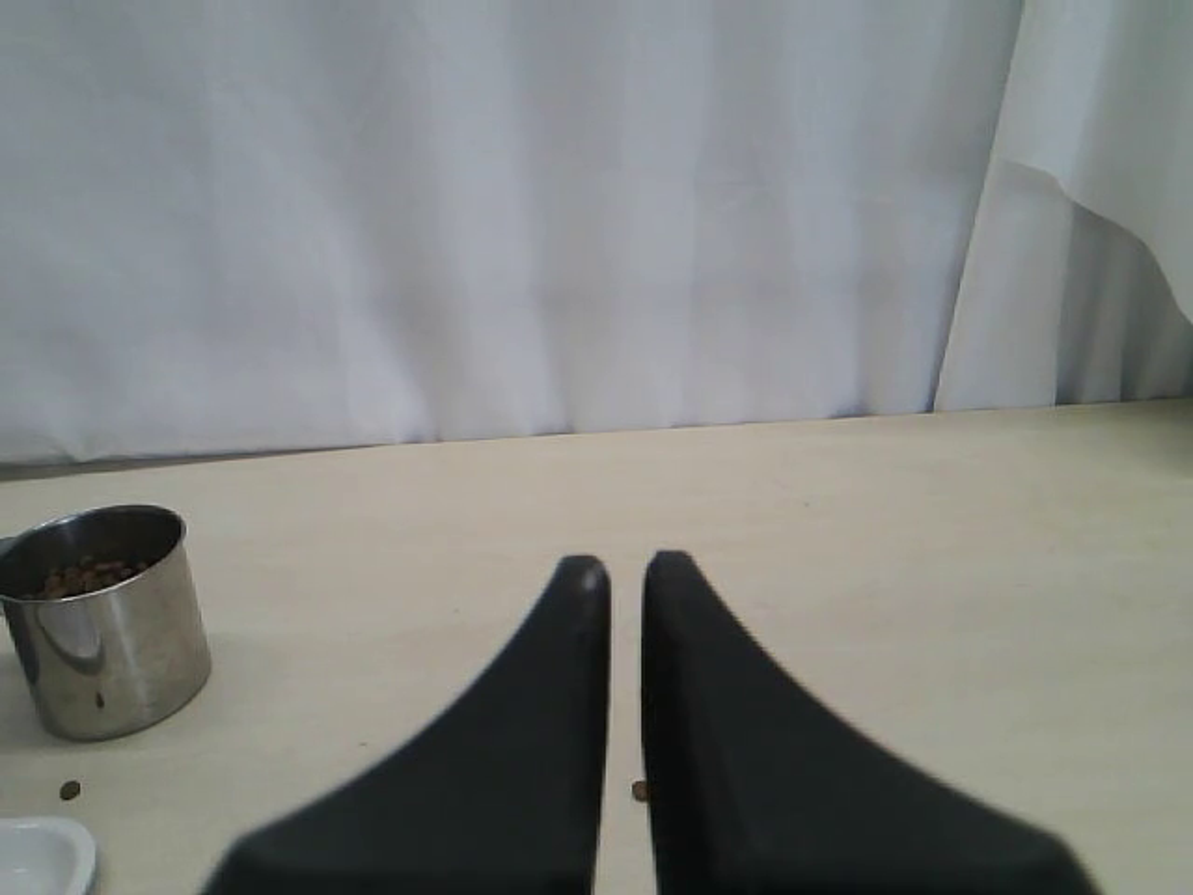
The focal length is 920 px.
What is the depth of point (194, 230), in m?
0.62
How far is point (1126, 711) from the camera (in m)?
0.41
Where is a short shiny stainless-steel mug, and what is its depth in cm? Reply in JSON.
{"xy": [114, 657], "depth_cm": 40.7}
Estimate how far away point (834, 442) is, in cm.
68.1
